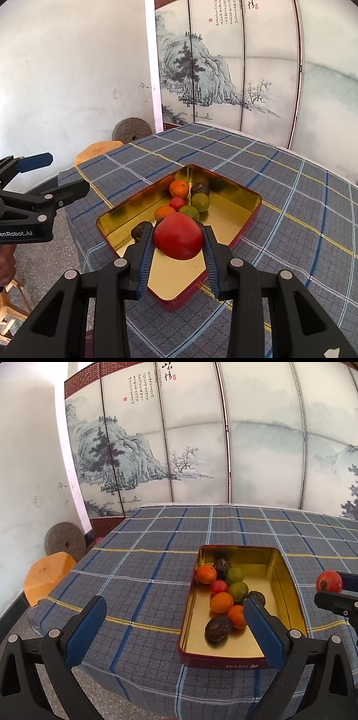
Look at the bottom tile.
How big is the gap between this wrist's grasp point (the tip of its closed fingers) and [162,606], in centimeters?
17.6

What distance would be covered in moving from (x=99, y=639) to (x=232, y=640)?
0.215 meters

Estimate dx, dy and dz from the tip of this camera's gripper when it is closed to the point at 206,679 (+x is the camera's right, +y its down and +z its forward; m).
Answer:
(0.041, 0.141, 0.036)

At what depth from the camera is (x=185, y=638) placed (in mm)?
225

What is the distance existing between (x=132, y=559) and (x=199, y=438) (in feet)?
2.954

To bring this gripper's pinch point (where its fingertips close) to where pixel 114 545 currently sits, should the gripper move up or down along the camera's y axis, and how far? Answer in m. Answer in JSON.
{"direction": "up", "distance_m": 0.029}

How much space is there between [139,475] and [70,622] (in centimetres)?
137.1

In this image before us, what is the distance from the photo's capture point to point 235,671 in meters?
0.169

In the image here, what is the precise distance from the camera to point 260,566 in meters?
0.346

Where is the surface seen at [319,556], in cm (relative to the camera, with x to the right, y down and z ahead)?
(38.5, 3.6, 34.4)

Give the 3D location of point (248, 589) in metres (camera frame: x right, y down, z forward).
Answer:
(0.122, 0.083, 0.269)

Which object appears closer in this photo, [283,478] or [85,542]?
[283,478]

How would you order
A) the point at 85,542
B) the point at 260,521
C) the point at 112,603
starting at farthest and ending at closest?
1. the point at 85,542
2. the point at 260,521
3. the point at 112,603

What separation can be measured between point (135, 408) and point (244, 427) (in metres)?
0.817

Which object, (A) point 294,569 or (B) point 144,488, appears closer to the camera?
(A) point 294,569

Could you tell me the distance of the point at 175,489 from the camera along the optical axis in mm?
1260

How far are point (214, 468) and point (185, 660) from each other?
1.031 meters

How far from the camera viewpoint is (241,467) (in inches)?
34.95

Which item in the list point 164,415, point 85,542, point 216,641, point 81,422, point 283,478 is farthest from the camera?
point 85,542

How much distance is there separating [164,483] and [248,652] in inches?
49.53

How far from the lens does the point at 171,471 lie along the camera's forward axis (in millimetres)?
1204

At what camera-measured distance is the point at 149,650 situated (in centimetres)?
21.2

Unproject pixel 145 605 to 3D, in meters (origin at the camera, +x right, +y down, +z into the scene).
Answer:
(-0.061, 0.118, 0.289)

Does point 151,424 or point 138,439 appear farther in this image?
point 138,439

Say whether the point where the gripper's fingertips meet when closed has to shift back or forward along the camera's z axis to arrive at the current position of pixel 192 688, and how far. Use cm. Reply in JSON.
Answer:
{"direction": "forward", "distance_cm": 2.6}

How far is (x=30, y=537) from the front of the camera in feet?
3.387

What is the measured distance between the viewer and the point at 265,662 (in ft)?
0.475
